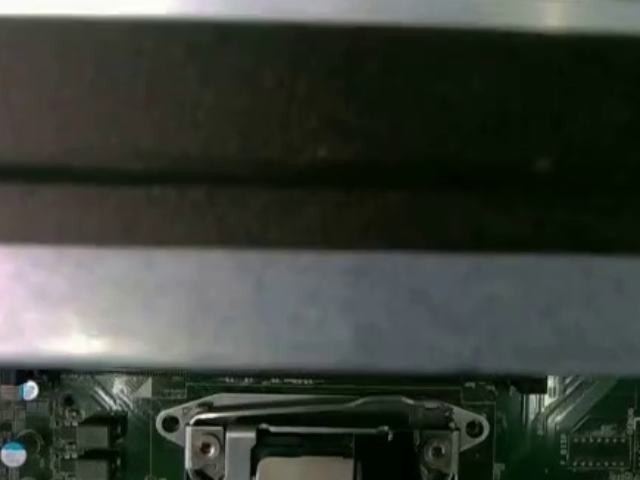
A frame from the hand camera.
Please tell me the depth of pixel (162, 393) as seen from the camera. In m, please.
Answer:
approximately 0.183 m
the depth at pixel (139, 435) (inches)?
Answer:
approximately 7.2 in
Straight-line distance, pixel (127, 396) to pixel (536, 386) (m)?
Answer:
approximately 0.127 m
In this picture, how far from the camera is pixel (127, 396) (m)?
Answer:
approximately 0.183 m
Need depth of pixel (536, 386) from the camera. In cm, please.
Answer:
approximately 17.9 cm
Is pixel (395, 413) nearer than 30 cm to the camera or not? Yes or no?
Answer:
yes
